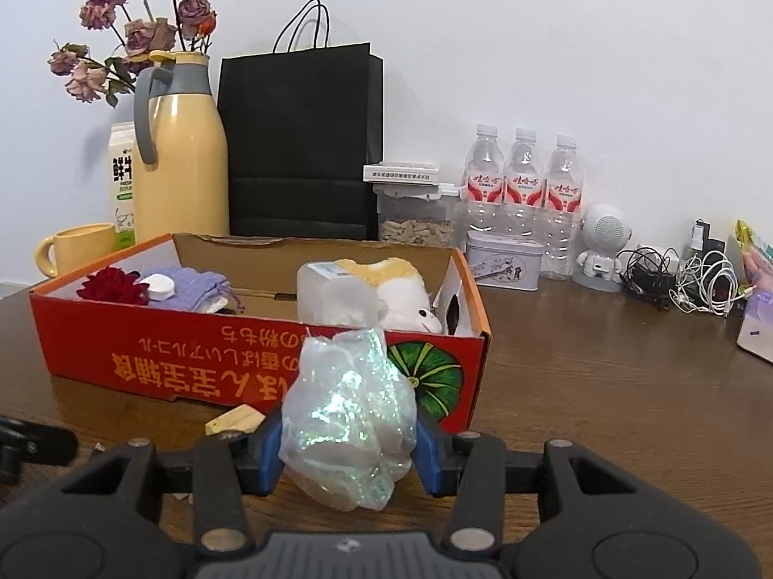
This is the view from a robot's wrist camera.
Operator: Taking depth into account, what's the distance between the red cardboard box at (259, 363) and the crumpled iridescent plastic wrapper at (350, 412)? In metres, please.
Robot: Around 0.129 m.
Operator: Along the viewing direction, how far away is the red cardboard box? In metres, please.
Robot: It's 0.237 m away.
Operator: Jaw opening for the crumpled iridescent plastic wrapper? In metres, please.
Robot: Just about 0.039 m.
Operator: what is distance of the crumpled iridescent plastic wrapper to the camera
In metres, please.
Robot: The depth is 0.119 m.
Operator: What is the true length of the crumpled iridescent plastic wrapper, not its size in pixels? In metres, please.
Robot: My estimate is 0.058 m.
